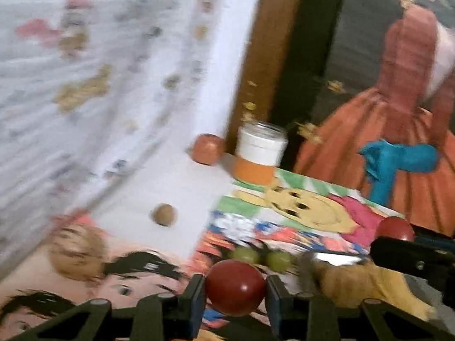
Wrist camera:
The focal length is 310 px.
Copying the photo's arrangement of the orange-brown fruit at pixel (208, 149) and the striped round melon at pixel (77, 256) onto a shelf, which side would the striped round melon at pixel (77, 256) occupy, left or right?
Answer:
left
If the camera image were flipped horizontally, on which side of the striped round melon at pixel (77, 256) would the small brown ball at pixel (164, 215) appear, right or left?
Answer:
left
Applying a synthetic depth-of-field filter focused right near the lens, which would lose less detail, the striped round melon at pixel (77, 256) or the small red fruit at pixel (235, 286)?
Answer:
the small red fruit
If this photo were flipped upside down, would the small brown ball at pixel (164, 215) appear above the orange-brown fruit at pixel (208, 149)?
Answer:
yes
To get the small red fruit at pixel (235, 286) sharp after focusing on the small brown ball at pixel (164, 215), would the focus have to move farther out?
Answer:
no
